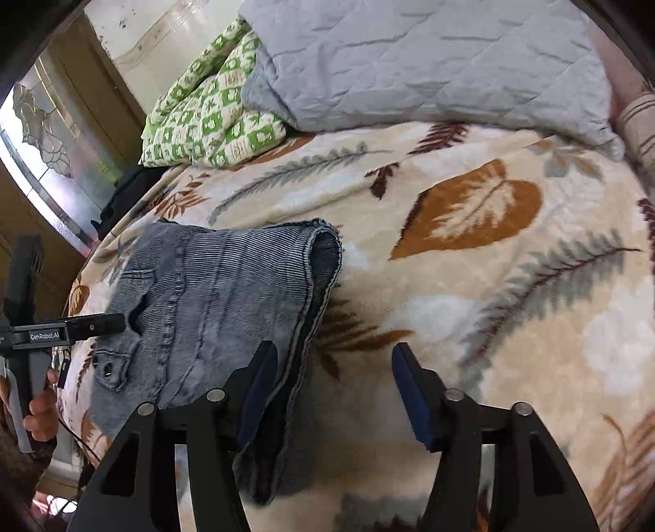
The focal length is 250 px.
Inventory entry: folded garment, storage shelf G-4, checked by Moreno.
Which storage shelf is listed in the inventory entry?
The listed storage shelf is G-4.
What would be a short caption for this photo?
Folded denim on a leaf-patterned bed
Estimate depth: the pants located at (213, 295). Use cm. Just the number.
15.2
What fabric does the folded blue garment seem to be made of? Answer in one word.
Denim
Estimate the real-world distance between the pants located at (213, 295) and the surface at (401, 106). Use cm. Just the number.
33.0
Camera-to-surface at (207, 99) range in cm? Just the number.
31.9
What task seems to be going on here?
Folding clothes
